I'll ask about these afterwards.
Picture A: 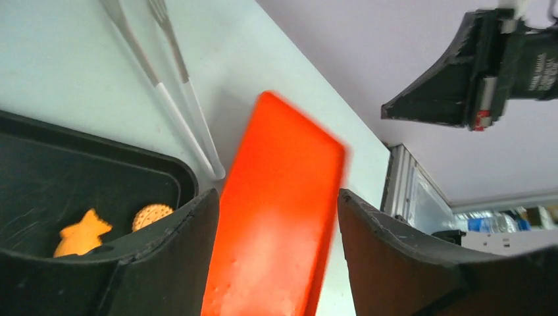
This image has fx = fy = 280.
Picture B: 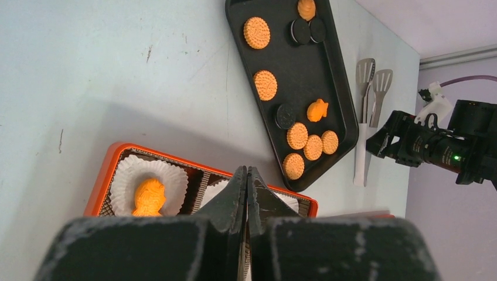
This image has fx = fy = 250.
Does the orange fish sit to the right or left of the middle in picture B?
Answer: left
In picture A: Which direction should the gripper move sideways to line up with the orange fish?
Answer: left
